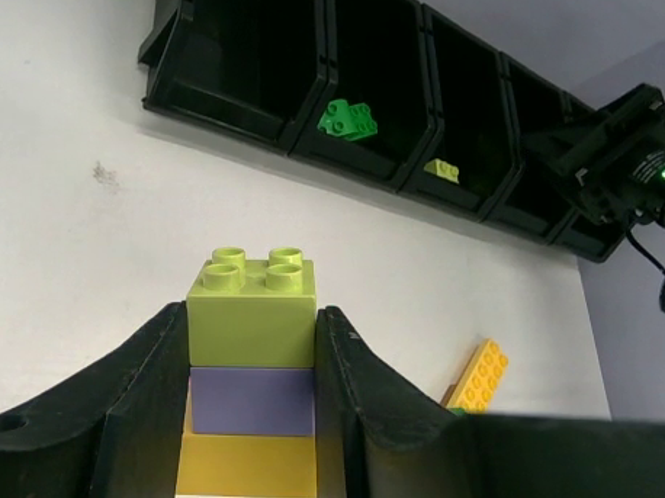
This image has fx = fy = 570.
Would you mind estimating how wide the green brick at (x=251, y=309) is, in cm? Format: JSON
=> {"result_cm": 3}
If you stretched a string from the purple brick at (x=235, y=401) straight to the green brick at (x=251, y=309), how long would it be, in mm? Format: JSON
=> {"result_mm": 25}
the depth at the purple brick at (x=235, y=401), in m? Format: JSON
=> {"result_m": 0.14}
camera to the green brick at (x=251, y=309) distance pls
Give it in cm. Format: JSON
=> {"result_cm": 13}
